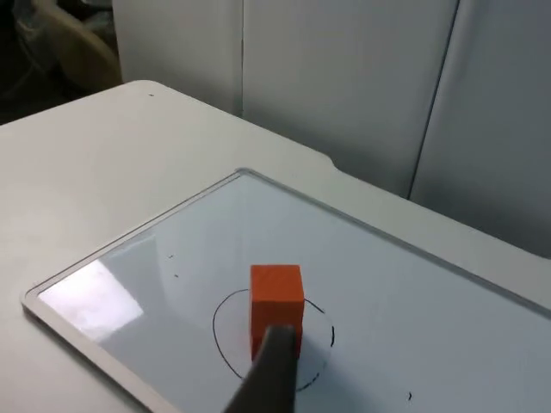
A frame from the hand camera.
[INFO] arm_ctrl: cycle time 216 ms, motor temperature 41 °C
1. What distance separates the orange cube @ (277, 292) from the camera? Reply in plain English.
From the viewpoint of this photo, the orange cube @ (277, 292) is 48.1 cm away.
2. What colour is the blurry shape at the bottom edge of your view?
Black
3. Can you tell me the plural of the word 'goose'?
Geese
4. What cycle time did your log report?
216 ms
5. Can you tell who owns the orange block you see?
No, I can't tell who owns it from the photo.
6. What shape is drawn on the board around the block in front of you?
A circle
7. The spot at pixel (71, 220) is it farther from camera than the spot at pixel (128, 383)?
yes
